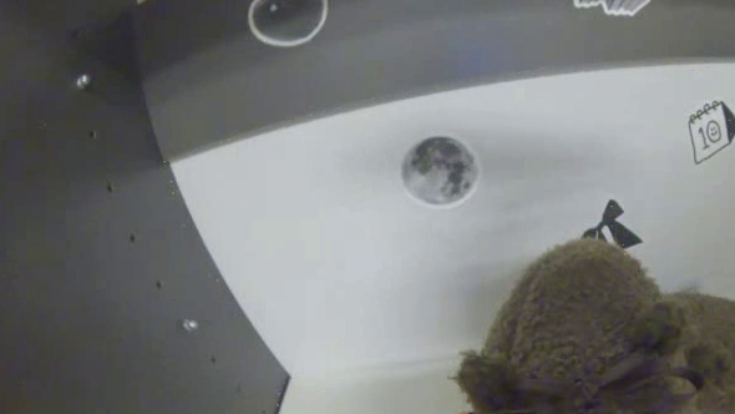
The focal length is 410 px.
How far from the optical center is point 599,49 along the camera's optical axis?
167 mm

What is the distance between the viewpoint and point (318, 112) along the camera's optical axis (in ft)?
0.672

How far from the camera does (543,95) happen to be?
18.3 cm

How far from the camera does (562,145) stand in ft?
0.634

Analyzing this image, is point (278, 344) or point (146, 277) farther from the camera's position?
point (278, 344)

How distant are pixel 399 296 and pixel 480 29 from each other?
0.184 m

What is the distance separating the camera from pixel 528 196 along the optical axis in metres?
0.209

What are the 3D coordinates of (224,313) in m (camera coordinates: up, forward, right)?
(-0.078, 0.249, -0.100)

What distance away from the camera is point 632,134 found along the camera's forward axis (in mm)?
183

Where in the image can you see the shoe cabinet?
(62,259)

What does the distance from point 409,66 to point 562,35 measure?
8.1cm

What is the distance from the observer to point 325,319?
264 millimetres

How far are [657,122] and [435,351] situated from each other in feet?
0.745

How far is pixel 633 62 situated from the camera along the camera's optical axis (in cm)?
16.6

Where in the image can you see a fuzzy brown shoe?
(587, 372)

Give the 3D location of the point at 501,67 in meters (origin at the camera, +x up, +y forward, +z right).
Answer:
(0.081, 0.181, 0.064)

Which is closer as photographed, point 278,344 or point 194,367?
point 194,367

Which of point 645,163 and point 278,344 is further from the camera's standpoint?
point 278,344

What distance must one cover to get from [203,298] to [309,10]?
195mm
